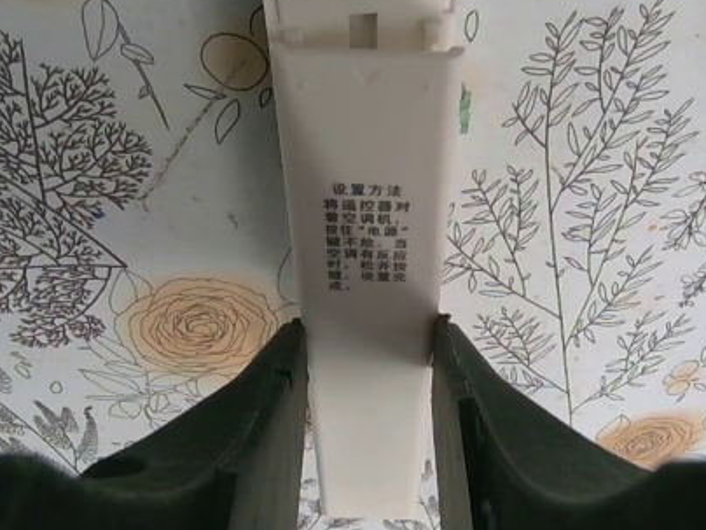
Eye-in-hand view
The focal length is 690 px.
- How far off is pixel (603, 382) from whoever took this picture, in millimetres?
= 219
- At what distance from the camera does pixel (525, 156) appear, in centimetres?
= 15.1
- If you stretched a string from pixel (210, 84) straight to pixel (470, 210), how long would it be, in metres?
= 0.066
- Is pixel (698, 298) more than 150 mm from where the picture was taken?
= Yes
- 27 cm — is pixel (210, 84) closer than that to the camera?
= Yes
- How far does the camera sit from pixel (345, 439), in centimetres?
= 17.5
